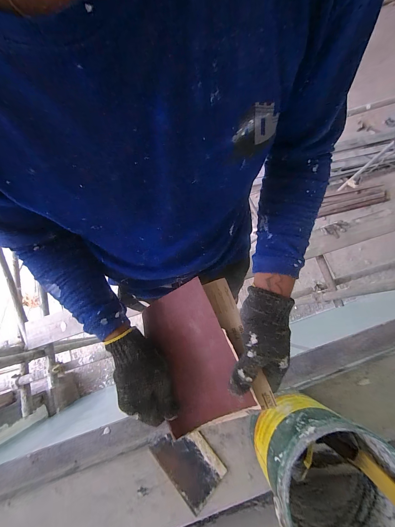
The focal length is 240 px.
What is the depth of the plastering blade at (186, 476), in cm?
47.3
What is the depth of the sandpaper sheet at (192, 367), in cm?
36.2
